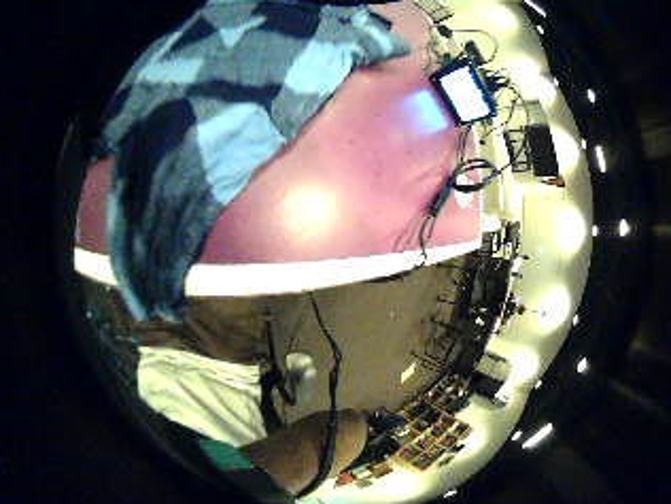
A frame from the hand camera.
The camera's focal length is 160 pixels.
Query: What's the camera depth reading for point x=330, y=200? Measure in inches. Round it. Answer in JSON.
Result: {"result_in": 6}
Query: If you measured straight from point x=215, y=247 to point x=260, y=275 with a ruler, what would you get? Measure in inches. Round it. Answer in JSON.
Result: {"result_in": 2}
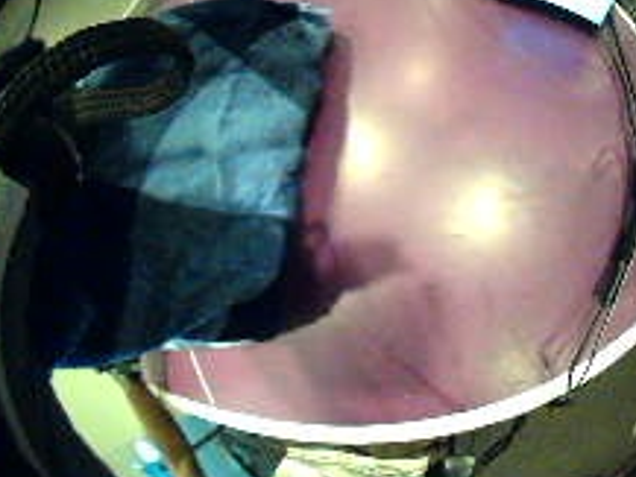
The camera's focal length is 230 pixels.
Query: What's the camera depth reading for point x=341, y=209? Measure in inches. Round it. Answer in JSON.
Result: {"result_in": 10}
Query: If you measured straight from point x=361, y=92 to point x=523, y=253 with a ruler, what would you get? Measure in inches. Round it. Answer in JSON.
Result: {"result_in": 11}
